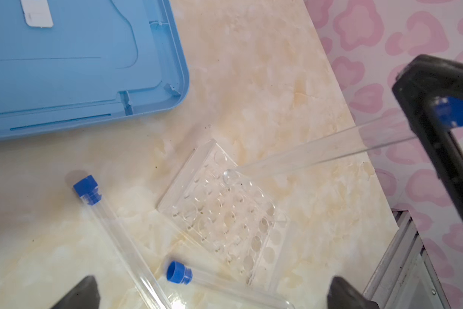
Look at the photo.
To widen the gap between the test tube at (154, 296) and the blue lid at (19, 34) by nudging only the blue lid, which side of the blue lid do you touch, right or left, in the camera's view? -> right
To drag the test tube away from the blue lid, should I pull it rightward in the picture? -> yes
